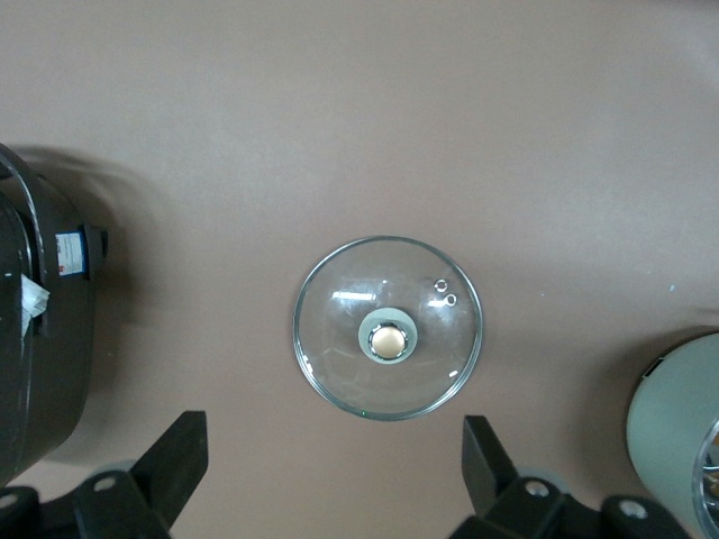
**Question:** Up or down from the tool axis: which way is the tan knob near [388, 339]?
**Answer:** down

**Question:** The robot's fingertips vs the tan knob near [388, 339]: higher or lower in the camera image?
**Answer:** lower

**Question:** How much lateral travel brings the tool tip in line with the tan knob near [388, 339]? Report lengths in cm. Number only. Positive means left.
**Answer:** -3.8

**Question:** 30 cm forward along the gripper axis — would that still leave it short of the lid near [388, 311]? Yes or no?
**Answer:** yes

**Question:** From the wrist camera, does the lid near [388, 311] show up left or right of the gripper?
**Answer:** right

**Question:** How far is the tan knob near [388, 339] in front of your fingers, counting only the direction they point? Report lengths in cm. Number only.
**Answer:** 33.1

